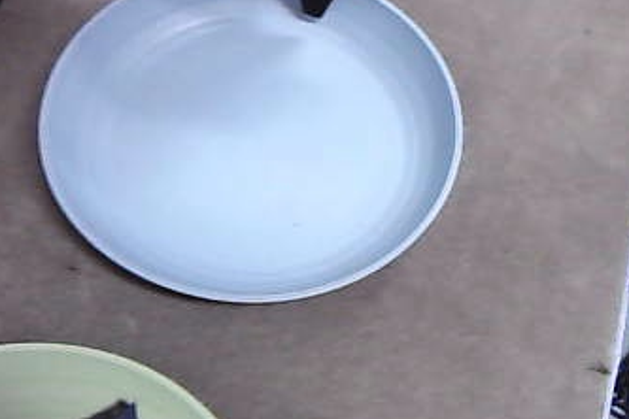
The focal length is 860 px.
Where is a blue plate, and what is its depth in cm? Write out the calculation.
Position in the image: (244, 148)
Edges: (40, 132), (461, 132)
Size in pixels = 461 − 40 = 421 px
Actual size ≈ 20.1 cm
Distance = focal length × actual size / size in pixels = 860 × 20.1 / 421 = 41.1 cm
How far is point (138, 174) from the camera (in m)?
0.419
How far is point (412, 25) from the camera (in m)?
0.453
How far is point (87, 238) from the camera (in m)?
0.384
